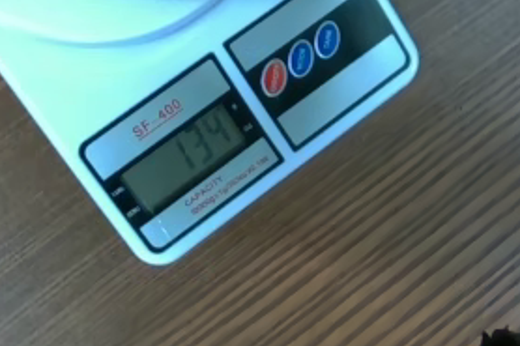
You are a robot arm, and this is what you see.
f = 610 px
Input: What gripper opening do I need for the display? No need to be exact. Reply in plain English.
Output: Width-wise, the display comes in at 2 cm.
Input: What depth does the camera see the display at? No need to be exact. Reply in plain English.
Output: Along the camera's viewing axis, the display is 25 cm out.
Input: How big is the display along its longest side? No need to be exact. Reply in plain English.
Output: The maximum extent of the display is roughly 5 cm.
